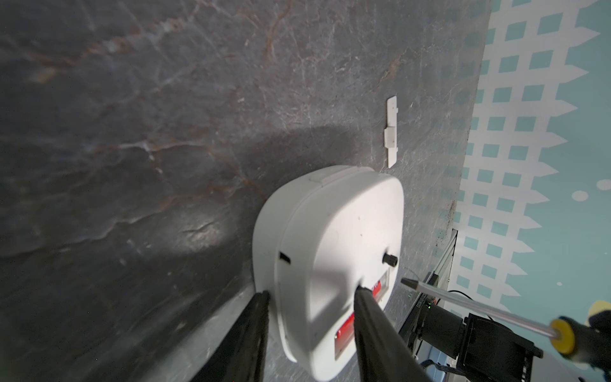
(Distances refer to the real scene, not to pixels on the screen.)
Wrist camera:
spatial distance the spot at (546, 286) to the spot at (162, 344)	77.2 centimeters
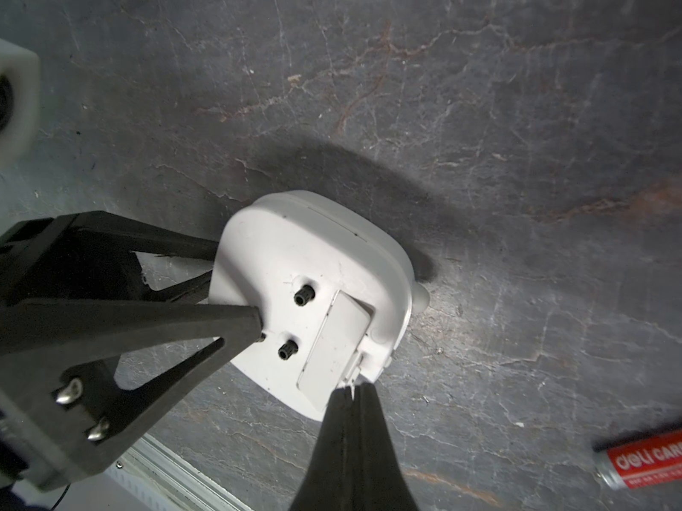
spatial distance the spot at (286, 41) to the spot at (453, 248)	11.9 centimeters
